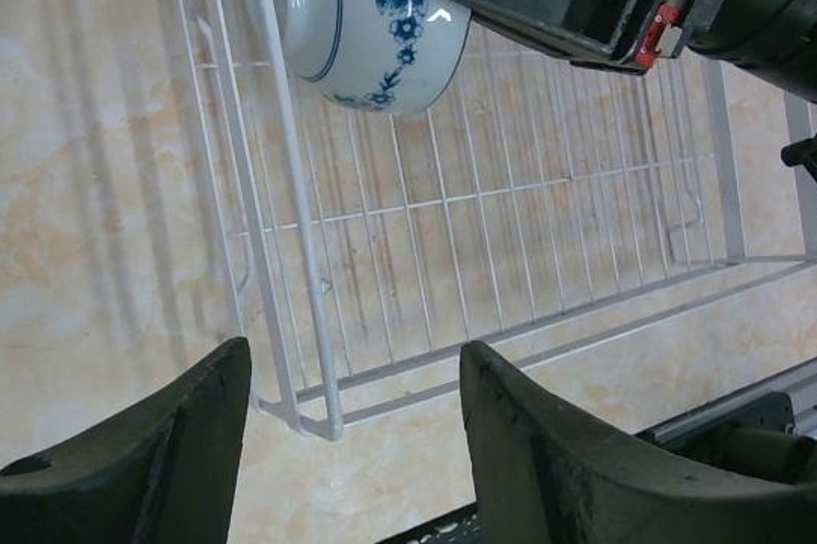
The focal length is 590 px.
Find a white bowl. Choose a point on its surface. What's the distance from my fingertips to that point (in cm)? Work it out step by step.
Where the fingertips would meet: at (356, 357), depth ≈ 14.9 cm
White bowl: at (380, 42), depth ≈ 20.7 cm
Ahead = object depth - fingertip depth = 20.7 - 14.9 = 5.8 cm
Right of the fingertips ≈ 0.9 cm
Down from the fingertips ≈ -10.3 cm
Straight-line distance = √(ahead² + right² + down²) = √(5.8² + 0.9² + (-10.3)²) = 11.9 cm
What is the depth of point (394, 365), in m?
0.379
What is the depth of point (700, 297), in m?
0.515
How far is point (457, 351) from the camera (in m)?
0.396
